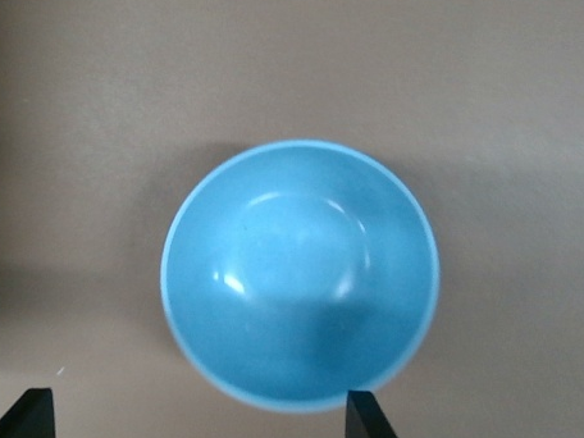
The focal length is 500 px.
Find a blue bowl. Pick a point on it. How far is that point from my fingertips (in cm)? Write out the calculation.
Where the fingertips would meet: at (199, 419), depth ≈ 16.4 cm
Blue bowl: at (301, 268), depth ≈ 28.5 cm
Ahead = object depth − fingertip depth = 28.5 − 16.4 = 12.1 cm
Right of the fingertips ≈ 5.1 cm
Down from the fingertips ≈ -4.2 cm
Distance = √(ahead² + right² + down²) = √(12.1² + 5.1² + (-4.2)²) = 13.8 cm
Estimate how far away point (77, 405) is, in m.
0.31
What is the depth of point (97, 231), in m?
0.29
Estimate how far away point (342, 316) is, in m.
0.28
